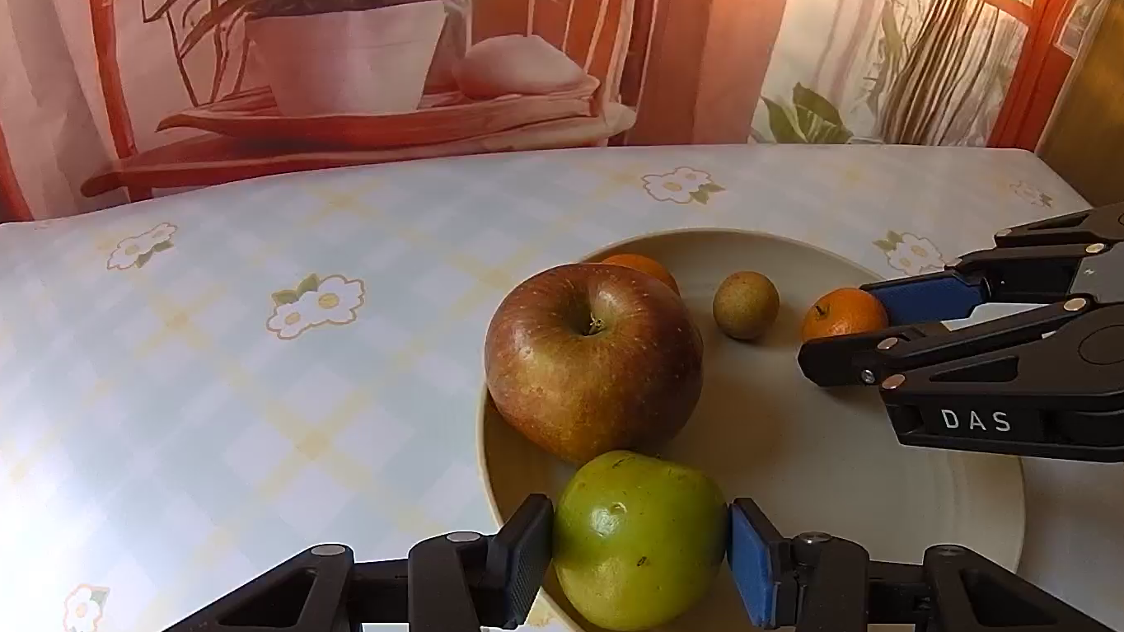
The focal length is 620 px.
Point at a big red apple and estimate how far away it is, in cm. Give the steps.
Pixel: (591, 351)
Endpoints: (487, 384), (698, 334)
Size in the image = √((698 − 487)² + (384 − 334)²) = 217 px
True size ≈ 6.4 cm
Distance from the camera = focal length × true size / size in the image = 620 × 6.4 / 217 = 18.3 cm
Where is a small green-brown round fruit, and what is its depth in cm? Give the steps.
Pixel: (746, 302)
Endpoints: (746, 271), (746, 339)
Size in the image = 339 − 271 = 68 px
True size ≈ 2.7 cm
Distance from the camera = focal length × true size / size in the image = 620 × 2.7 / 68 = 24.6 cm
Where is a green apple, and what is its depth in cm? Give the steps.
Pixel: (641, 526)
Endpoints: (555, 523), (718, 565)
Size in the image = √((718 − 555)² + (565 − 523)²) = 168 px
True size ≈ 4.0 cm
Distance from the camera = focal length × true size / size in the image = 620 × 4.0 / 168 = 14.8 cm
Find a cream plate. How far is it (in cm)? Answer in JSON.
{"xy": [820, 459], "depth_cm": 21.9}
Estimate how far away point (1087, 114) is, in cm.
52.5
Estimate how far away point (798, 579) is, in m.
0.10
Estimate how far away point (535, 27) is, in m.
0.38
